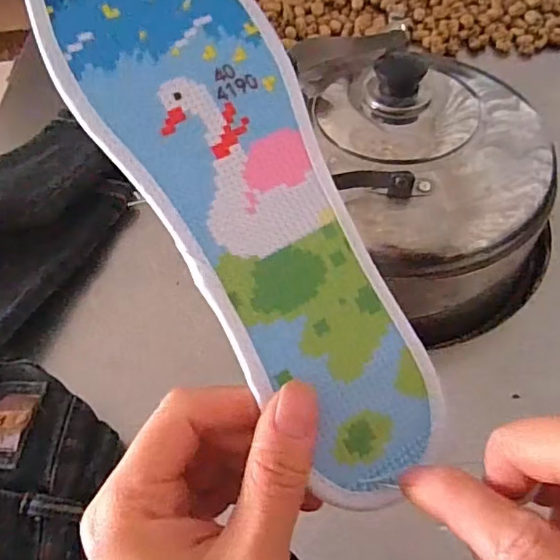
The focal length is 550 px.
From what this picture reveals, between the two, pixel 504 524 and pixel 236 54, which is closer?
pixel 504 524

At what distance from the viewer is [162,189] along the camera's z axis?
0.180m

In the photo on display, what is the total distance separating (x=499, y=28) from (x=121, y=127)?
0.630 meters

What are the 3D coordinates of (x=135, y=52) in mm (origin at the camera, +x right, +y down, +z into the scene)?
(-50, -79, 185)

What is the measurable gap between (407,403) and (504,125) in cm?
29.7

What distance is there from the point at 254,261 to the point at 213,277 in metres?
0.015

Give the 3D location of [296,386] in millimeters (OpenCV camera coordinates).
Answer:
(5, 33, 175)

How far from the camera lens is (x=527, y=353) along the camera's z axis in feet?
1.406

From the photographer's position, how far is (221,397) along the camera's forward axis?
0.593ft

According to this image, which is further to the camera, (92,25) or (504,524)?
(92,25)

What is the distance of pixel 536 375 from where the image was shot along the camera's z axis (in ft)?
1.370

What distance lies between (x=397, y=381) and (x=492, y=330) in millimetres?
284

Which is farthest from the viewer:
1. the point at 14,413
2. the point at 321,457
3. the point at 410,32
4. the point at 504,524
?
the point at 410,32

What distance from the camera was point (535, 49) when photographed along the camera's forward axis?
0.649 meters

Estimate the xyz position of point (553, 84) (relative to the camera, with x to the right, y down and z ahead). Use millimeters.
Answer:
(310, -222, 626)

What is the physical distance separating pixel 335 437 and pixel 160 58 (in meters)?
0.142

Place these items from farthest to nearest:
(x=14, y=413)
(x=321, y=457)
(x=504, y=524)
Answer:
1. (x=14, y=413)
2. (x=321, y=457)
3. (x=504, y=524)

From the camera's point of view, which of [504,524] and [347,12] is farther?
[347,12]

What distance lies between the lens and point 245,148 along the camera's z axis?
19.1cm

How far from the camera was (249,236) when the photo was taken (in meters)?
0.186

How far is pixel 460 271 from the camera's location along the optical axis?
402 mm

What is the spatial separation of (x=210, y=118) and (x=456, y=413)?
30.3 centimetres

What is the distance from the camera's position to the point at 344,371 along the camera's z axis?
186 mm
